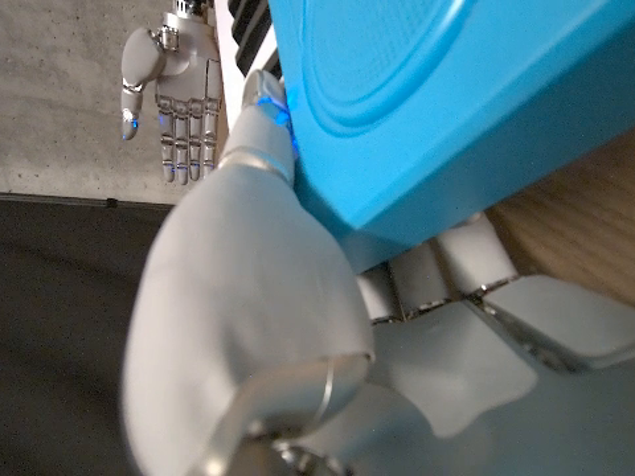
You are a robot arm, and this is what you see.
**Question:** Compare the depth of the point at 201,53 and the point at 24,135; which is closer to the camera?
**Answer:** point at 201,53

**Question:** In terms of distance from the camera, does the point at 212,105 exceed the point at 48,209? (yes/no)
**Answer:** No

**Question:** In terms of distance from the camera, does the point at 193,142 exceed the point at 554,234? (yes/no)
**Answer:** Yes

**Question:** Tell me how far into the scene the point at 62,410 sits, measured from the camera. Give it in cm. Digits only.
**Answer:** 45.4

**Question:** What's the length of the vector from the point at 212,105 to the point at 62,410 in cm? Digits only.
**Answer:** 49.8

